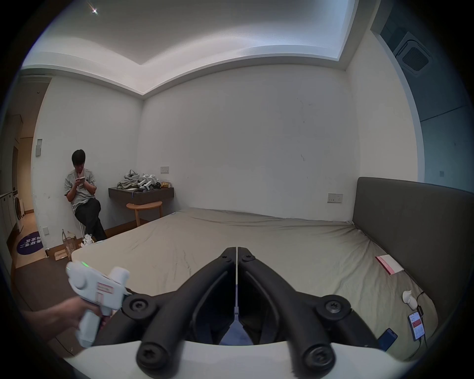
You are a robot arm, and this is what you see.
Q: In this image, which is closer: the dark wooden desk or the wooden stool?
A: the wooden stool
